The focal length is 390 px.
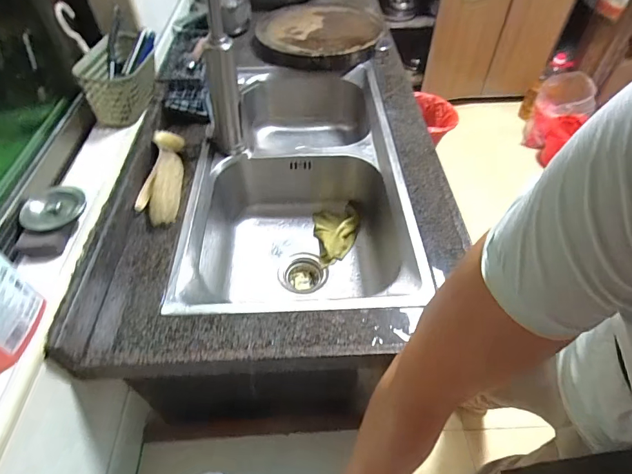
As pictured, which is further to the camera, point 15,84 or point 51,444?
point 15,84

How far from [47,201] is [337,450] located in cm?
61.7

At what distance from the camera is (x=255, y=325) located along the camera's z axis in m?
0.535

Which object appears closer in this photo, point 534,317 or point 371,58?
point 534,317

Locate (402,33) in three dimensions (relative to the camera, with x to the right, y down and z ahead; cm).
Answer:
(46.5, -109.2, 209.5)

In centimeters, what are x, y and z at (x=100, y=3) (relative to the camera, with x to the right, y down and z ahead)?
(-39.5, -42.8, 71.4)

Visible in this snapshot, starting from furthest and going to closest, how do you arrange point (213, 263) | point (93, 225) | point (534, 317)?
point (213, 263), point (93, 225), point (534, 317)

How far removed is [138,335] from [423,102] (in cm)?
88.3

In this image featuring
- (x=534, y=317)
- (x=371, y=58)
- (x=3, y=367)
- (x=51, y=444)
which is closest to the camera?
(x=534, y=317)

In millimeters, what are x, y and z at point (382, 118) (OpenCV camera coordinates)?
(144, -257, 842)

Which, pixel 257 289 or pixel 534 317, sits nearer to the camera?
pixel 534 317

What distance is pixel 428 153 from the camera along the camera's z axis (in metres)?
0.772

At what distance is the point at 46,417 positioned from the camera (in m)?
0.506

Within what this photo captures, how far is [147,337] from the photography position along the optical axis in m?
0.526

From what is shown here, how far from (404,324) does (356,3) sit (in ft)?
3.531

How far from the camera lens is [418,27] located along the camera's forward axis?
2061mm

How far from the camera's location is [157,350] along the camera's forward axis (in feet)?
1.680

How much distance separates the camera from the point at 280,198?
2.906 ft

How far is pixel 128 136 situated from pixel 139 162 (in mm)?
51

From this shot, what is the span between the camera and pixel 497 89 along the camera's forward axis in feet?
7.311

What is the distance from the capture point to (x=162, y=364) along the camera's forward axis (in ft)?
1.633

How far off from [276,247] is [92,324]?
416 millimetres

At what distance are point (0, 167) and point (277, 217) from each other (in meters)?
0.502
